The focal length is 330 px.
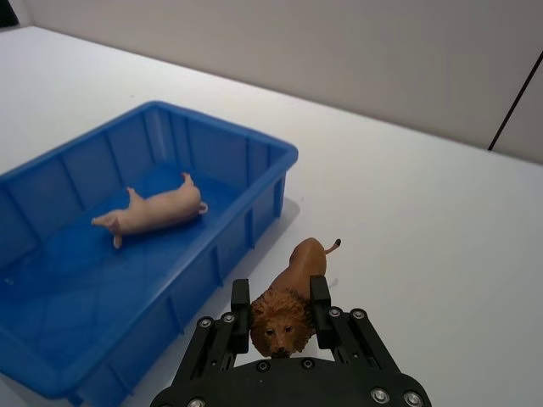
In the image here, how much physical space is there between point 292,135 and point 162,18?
0.33m

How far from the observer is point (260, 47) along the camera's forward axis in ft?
1.73

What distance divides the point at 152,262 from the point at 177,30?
0.45 m

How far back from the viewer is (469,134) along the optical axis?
0.48m

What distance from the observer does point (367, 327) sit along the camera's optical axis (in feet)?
0.46

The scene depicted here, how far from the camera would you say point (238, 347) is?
141 millimetres

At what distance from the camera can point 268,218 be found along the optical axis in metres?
0.30

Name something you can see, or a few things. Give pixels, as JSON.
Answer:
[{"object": "brown lion", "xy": [297, 271]}]

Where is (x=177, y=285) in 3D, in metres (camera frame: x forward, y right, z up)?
(0.190, -0.054, -0.047)

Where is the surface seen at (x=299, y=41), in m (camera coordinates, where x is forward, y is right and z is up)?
(0.501, 0.039, 0.246)

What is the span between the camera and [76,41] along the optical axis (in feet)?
2.08

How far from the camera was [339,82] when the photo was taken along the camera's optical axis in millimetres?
518

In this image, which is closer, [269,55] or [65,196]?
[65,196]

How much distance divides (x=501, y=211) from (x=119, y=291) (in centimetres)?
37.4

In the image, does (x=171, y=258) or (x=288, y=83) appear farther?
(x=288, y=83)

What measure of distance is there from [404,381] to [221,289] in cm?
17.6

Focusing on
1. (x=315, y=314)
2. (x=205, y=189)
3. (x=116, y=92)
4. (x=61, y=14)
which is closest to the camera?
(x=315, y=314)

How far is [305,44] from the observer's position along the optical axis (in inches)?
19.71
